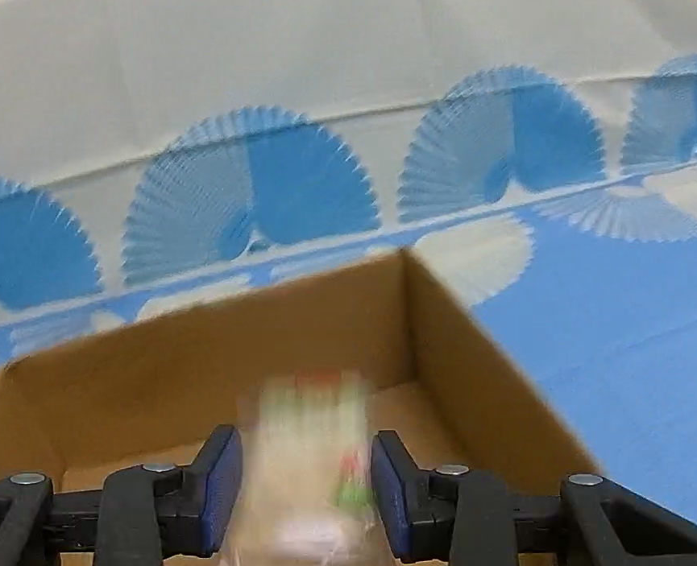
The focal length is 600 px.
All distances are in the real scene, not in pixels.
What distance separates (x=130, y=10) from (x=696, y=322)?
61.5 cm

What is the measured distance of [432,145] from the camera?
653 mm

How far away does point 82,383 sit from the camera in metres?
0.364

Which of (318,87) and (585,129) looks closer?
(318,87)

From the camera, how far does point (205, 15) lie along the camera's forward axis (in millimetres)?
572

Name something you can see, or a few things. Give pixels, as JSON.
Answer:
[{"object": "long pale snack bar pack", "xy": [306, 446]}]

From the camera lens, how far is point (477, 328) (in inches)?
11.39

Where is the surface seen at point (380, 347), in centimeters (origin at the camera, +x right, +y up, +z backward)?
(2.2, -4.3, -40.5)

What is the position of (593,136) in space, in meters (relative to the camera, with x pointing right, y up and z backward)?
(0.304, 0.181, -0.687)

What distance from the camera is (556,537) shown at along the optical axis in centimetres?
8.5

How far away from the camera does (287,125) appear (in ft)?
2.021

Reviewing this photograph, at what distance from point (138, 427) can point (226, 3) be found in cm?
43.4

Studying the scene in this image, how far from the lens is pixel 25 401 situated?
0.358 m

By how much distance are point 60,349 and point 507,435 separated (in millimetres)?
271

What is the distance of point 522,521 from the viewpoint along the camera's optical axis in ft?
0.282

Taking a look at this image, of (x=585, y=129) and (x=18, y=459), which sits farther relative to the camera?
(x=585, y=129)

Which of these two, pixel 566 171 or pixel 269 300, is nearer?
pixel 269 300

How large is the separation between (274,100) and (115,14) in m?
0.194
